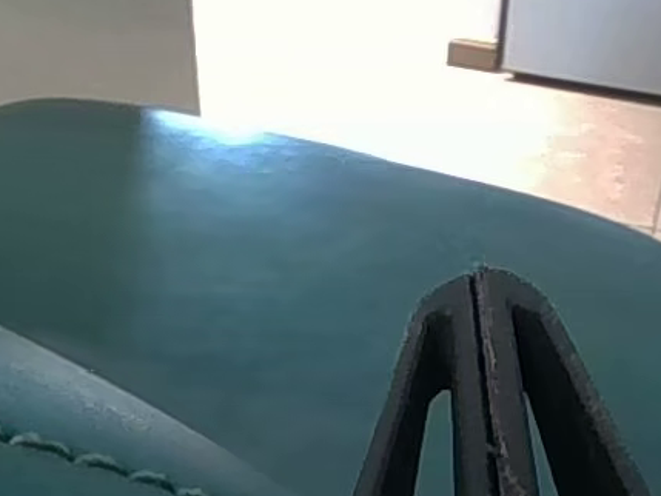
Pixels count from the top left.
**At what distance from the camera does pixel (567, 93) appear? Answer in m. Number only.**
2.15

**Tell me how far into the scene pixel (94, 48) sits, measured from the camera. Answer in m. Number only.**
0.83

**Pixel (556, 83) is how far from the camera? Answer in m. Number only.**
2.18

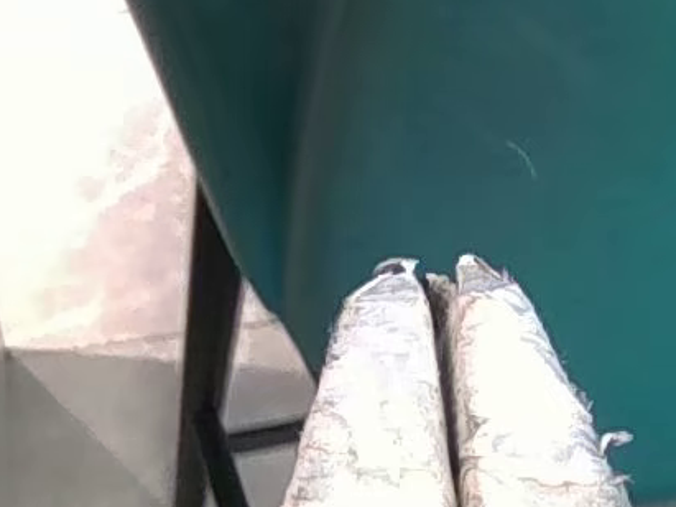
**At what distance from the camera does pixel (71, 493) appear? Answer in m. Number only.**
0.95

**Tell me how far into the scene pixel (425, 489) sits, measured from the camera. Answer in m. Number only.**
0.10

**Pixel (114, 155) is how far from the camera? Answer in m. Number only.**
1.30

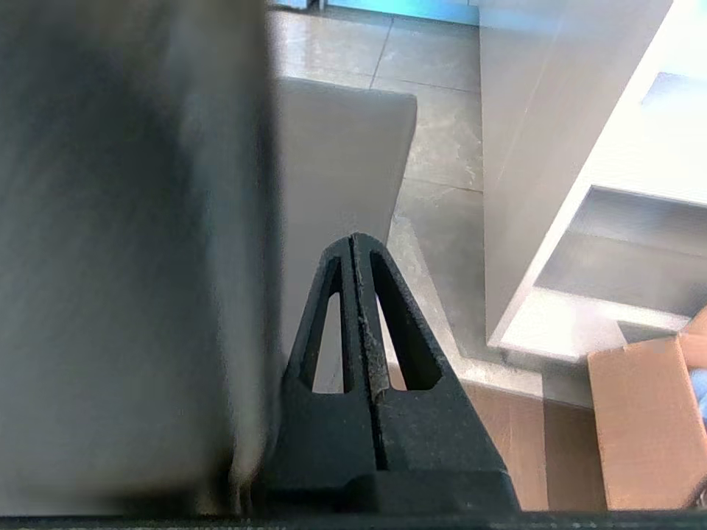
**At what distance from the camera does pixel (706, 242) appear? Answer in m. Number only.**
1.03

**Tell me how far into the scene pixel (660, 449) sits, measured from the camera. Answer in m. Number only.**
0.65

**Pixel (363, 120) is how far from the camera? Answer in m. Number only.**
0.41

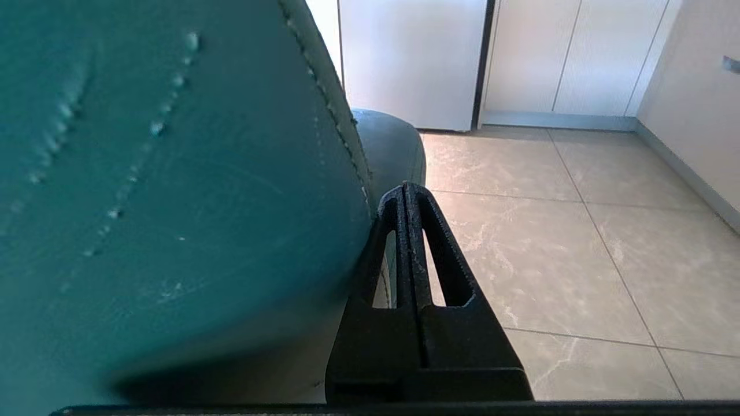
**At what distance from the camera does pixel (659, 44) appear? Answer in m. Number only.**
1.52

**Tell me how far into the scene pixel (440, 30) sits, measured from the camera. Answer in m. Number only.**
1.59

**Pixel (665, 338) is how far from the camera? Answer in m. Number only.**
0.89

